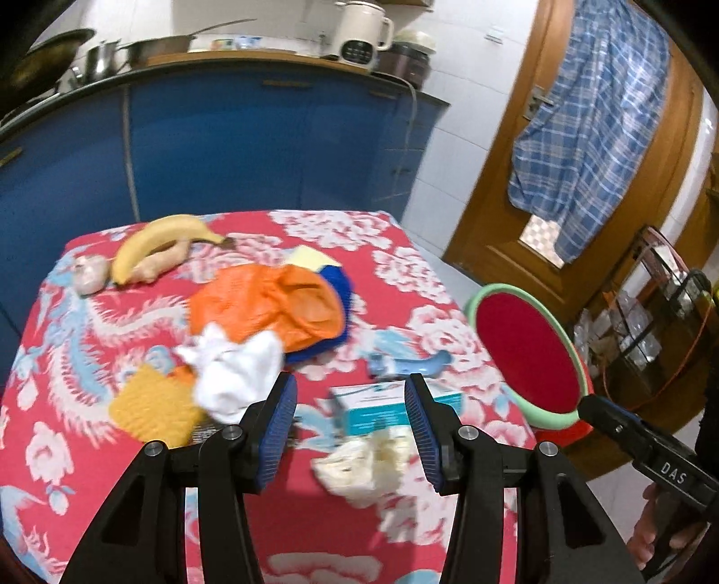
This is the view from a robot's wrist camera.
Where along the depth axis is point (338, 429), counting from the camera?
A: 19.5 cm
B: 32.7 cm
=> A: 19.5 cm
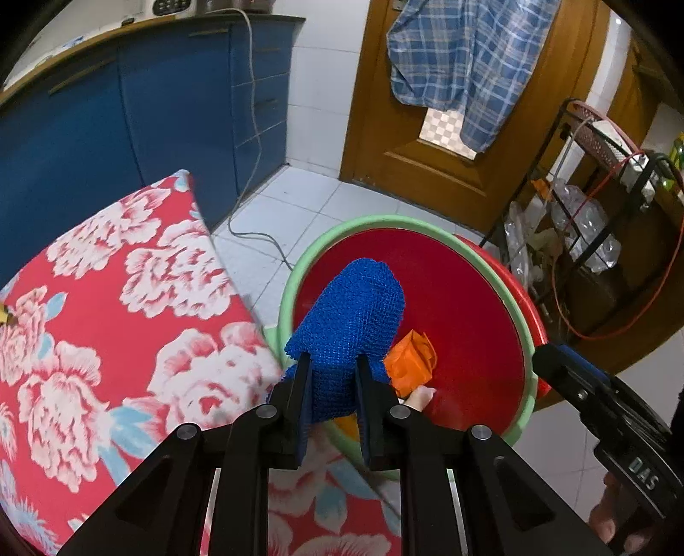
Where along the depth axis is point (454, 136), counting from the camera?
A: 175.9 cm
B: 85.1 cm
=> B: 85.1 cm
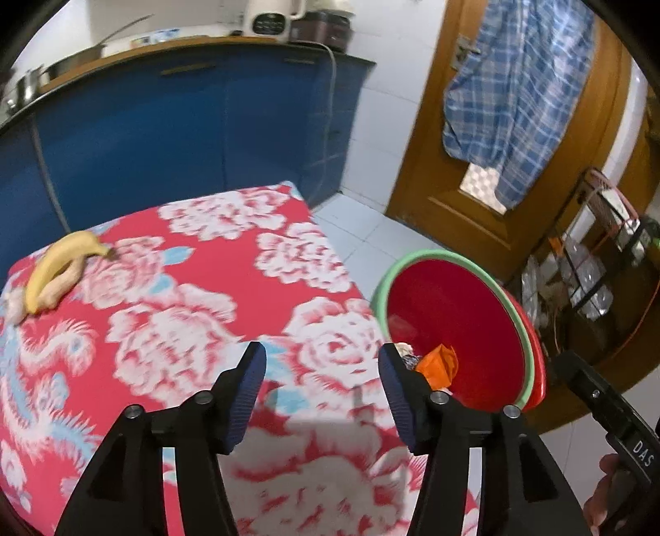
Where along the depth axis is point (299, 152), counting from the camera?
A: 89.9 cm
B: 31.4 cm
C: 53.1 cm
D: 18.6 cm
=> A: 89.9 cm
